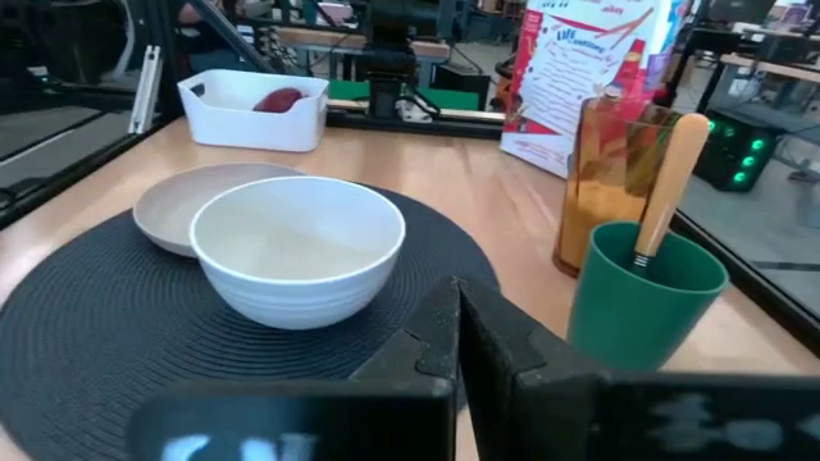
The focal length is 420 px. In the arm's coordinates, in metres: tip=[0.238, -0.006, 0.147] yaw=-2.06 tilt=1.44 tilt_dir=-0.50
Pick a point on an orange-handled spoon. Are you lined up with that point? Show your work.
Orange-handled spoon: pixel (668, 173)
Going straight down, the gripper lands: below the picture
Error right in the picture ≈ 0.164 m
Error up in the picture ≈ 0.172 m
Picture right, in the arm's axes = (cos(yaw), sin(yaw)) = (cos(-2.06), sin(-2.06)) = (-0.470, -0.883)
Picture up, in the arm's axes = (-sin(yaw), cos(yaw)) = (0.883, -0.470)
Move = error right × picture right + error up × picture up = 0.164 × (-0.470, -0.883) + 0.172 × (0.883, -0.470) = (0.075, -0.226) m
New position = tip + move = (0.238, -0.006) + (0.075, -0.226) = (0.313, -0.232) m
Distance to move = √(0.075² + (-0.226)²) = 0.238 m
Lined up (within 0.02 m)? 0.238 ≥ 0.02, so no
